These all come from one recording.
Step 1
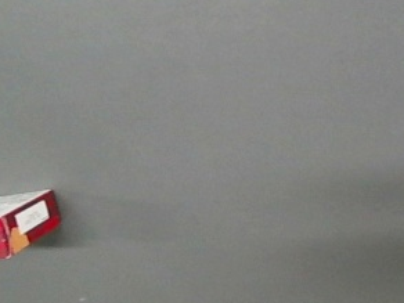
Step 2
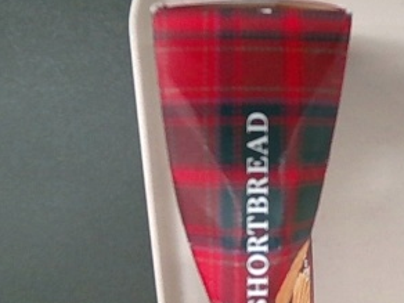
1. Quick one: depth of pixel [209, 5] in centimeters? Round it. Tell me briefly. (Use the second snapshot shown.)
Depth: 11 centimetres.
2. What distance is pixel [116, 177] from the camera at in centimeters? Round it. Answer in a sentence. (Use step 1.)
I'd say 60 centimetres.
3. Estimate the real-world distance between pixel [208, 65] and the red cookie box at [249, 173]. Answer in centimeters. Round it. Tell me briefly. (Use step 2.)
Estimated: 2 centimetres.
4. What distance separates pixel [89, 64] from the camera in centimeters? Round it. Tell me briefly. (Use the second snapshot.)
About 23 centimetres.
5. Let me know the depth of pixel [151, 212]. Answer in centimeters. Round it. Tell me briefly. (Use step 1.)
60 centimetres or so.
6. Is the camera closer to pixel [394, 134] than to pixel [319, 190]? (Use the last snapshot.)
no
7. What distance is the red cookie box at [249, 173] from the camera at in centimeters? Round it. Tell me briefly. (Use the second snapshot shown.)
11 centimetres.
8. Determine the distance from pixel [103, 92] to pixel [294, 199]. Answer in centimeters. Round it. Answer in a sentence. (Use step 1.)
I'd say 23 centimetres.
